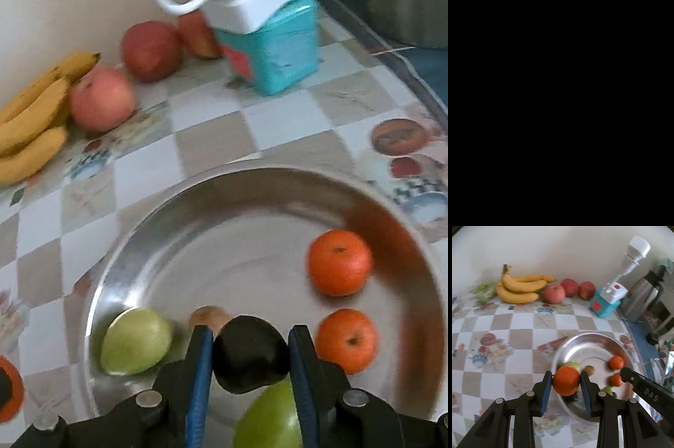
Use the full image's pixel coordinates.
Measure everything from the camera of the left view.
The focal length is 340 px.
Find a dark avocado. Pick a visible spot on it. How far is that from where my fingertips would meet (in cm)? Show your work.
Where the fingertips would meet: at (249, 341), depth ~ 12.9 cm
Dark avocado: at (248, 354), depth ~ 11.2 cm
Ahead = object depth - fingertip depth = 11.2 - 12.9 = -1.7 cm
Right of the fingertips ~ 0.0 cm
Down from the fingertips ~ 0.0 cm
Total distance = sqrt(ahead**2 + right**2 + down**2) = sqrt((-1.7)**2 + 0.0**2 + 0.0**2) = 1.7 cm
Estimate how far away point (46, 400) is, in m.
0.228
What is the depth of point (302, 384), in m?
0.093
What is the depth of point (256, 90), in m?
0.306
